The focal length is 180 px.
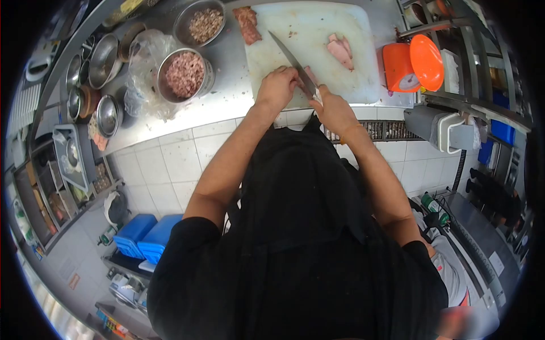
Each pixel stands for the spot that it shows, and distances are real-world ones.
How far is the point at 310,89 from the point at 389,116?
52.21 inches

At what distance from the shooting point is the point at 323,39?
14.70 inches

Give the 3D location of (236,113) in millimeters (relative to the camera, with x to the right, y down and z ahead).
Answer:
(-108, -179, 503)

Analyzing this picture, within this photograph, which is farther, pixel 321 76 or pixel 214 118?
pixel 214 118

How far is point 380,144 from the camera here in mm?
1387

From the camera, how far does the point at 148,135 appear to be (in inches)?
21.07

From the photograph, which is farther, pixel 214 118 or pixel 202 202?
pixel 214 118

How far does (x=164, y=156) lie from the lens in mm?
1461

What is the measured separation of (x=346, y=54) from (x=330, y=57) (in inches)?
1.93

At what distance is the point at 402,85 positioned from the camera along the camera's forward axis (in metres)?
0.39

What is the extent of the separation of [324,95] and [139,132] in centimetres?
66.2

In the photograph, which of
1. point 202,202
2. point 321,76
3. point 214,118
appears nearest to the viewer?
point 202,202

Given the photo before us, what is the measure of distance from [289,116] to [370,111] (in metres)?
0.72

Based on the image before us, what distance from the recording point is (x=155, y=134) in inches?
21.03

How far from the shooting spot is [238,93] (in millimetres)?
477

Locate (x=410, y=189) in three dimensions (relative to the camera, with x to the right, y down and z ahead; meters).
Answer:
(1.582, 0.196, 1.527)

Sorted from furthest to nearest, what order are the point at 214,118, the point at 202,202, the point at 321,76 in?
the point at 214,118, the point at 321,76, the point at 202,202

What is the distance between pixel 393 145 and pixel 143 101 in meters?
1.88

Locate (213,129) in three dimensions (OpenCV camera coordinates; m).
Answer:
(-0.481, -0.350, 1.369)

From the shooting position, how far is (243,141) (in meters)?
0.37

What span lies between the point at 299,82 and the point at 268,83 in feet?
0.40

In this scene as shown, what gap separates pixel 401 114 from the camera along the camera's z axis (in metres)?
1.22

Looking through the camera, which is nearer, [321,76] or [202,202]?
[202,202]
